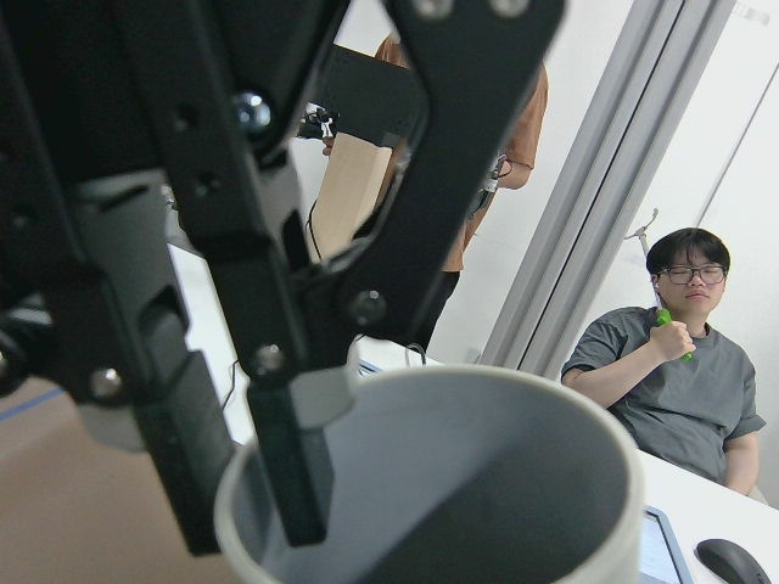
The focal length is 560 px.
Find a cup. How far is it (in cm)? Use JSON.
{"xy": [480, 475], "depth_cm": 15.4}
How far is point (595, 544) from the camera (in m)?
0.130
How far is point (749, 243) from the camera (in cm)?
212.1
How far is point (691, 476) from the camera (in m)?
1.121
